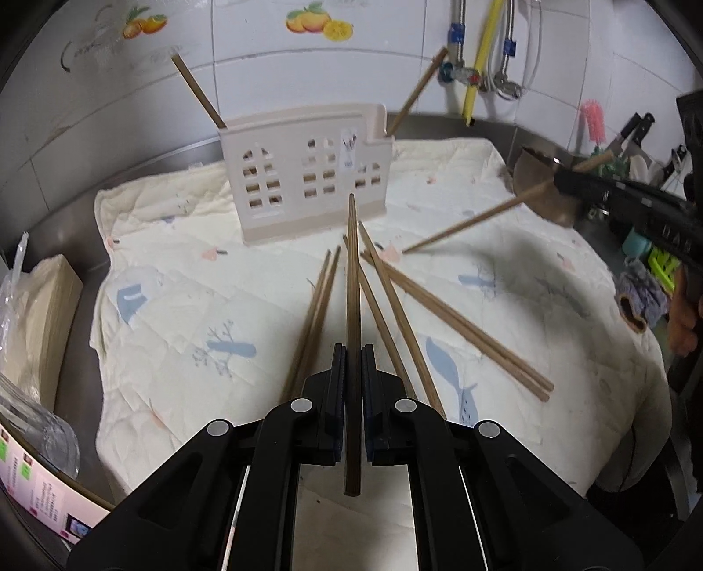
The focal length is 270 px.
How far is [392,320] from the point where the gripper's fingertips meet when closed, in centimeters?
11.1

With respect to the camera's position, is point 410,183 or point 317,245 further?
point 410,183

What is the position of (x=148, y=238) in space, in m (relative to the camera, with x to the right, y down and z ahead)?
(-0.278, -0.061, 0.284)

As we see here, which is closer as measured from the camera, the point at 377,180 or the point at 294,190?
the point at 294,190

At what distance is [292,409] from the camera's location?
0.073 metres

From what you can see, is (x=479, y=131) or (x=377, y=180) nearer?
(x=377, y=180)

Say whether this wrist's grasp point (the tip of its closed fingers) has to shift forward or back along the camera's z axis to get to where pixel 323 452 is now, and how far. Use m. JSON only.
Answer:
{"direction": "back", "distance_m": 0.069}

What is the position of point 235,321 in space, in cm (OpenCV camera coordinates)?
(-10.8, 3.4, 22.8)

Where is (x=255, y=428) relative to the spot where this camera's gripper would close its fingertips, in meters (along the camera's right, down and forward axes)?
(-0.030, 0.009, -0.061)

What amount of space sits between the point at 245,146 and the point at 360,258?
168mm

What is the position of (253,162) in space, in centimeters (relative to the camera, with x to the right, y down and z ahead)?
(-9.9, -12.0, 23.5)

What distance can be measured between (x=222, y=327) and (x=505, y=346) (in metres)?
0.259

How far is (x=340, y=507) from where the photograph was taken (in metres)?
0.130

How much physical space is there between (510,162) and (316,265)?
0.586 m

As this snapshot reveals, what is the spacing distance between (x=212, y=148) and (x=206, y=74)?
111mm

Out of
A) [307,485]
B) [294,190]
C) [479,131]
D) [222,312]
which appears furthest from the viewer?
[479,131]

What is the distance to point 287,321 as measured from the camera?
0.233 m

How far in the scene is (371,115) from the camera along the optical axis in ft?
0.971

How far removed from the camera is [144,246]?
0.912 feet

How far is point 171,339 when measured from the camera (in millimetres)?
208

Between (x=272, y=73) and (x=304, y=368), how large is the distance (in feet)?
1.207

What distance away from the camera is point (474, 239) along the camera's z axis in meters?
0.326

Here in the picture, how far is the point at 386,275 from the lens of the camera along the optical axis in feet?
0.881

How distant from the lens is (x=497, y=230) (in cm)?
34.6

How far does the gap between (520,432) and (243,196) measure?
341mm

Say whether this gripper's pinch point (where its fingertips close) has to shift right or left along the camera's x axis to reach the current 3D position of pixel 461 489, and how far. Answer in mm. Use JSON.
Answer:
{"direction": "right", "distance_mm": 23}

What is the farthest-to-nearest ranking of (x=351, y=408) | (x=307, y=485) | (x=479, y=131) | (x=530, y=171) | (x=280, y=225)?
(x=479, y=131)
(x=530, y=171)
(x=280, y=225)
(x=307, y=485)
(x=351, y=408)
